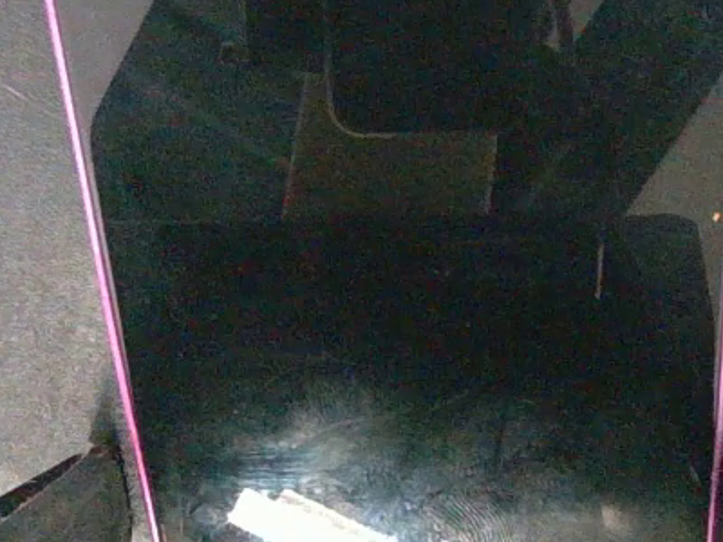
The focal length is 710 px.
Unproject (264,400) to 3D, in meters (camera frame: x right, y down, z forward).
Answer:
(-0.012, 0.016, 0.090)

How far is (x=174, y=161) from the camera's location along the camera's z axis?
0.082 m

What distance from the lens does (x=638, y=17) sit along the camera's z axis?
0.074 m

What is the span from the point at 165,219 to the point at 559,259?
0.152 feet

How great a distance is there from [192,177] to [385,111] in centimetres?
2.3

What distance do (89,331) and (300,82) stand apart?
44mm

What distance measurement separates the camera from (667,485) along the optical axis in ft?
0.301

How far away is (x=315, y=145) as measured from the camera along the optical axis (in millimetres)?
80

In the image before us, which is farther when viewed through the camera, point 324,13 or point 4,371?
point 4,371

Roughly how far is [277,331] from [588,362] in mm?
38

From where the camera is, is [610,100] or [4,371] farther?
[4,371]

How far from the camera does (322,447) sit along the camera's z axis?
0.092m

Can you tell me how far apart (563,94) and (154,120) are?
0.046 meters

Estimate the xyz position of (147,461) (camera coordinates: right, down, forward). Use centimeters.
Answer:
(-2.7, 2.4, 9.4)

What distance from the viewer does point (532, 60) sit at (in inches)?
2.98

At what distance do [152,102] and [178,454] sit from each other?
44 mm

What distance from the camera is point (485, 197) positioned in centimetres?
8.1

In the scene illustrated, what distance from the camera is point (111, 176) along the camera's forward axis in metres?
0.083

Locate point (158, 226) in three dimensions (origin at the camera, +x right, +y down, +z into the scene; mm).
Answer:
(-24, -5, 84)

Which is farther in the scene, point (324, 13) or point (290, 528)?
point (290, 528)

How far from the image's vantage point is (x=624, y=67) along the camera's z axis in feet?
0.248
